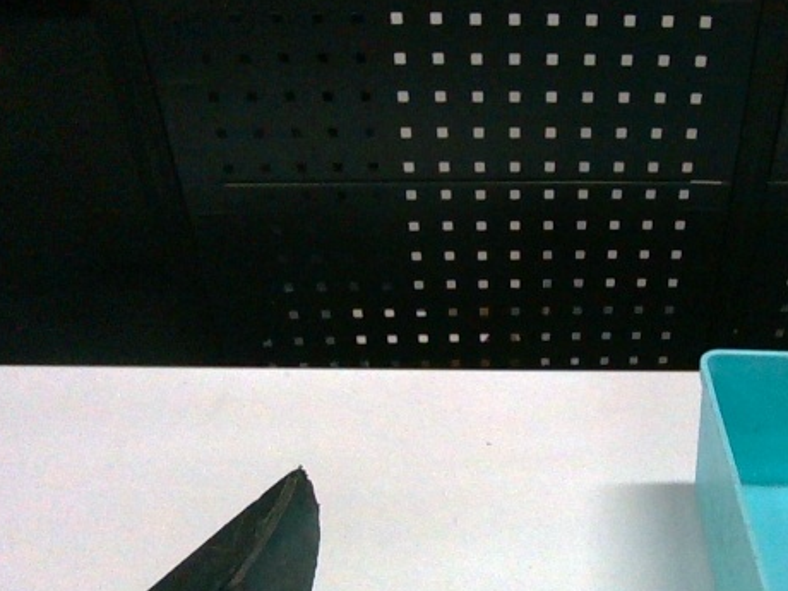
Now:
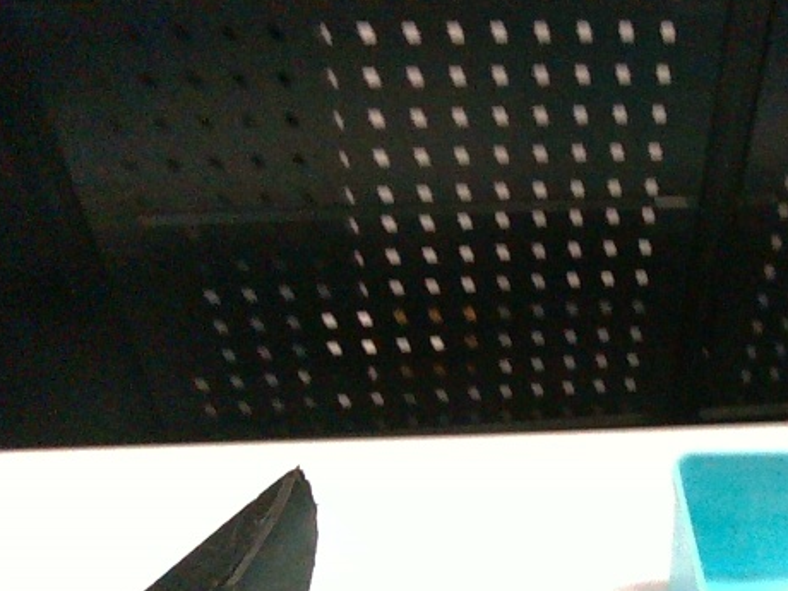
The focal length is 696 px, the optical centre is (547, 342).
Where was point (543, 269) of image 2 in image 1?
[585, 244]
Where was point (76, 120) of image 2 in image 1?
[179, 91]
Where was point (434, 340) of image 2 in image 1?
[480, 307]
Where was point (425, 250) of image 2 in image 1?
[477, 222]
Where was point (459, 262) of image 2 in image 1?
[508, 233]
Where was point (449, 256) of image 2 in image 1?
[498, 226]
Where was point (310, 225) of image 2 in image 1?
[375, 193]
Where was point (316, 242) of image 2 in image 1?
[379, 210]
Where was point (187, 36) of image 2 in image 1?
[281, 18]
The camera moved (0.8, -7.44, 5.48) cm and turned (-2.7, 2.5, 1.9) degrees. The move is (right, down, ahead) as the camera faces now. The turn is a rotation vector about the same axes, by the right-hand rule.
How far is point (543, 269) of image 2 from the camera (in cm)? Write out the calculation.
In image 1: (585, 244)
Lens distortion: small
With the camera's turn undone = (585, 244) rotated by (2.7, -2.5, -1.9) degrees = (551, 210)
Shift in y = 210 - 269 = -59 px
Pixels from centre = 210 - 342 = -132 px
Depth = (focal length * move down - pixels from centre * move ahead) / shift = (696 * (-7.44) - (-132) * 5.48) / (-59) = (-5178.24 - (-723.36)) / (-59) = -4454.88 / (-59) = 75.5 cm
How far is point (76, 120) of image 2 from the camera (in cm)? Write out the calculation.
In image 1: (179, 91)
Lens distortion: small
With the camera's turn undone = (179, 91) rotated by (2.7, -2.5, -1.9) degrees = (123, 60)
Shift in y = 60 - 120 = -60 px
Pixels from centre = 60 - 342 = -282 px
Depth = (focal length * move down - pixels from centre * move ahead) / shift = (696 * (-7.44) - (-282) * 5.48) / (-60) = (-5178.24 - (-1545.36)) / (-60) = -3632.88 / (-60) = 60.5 cm
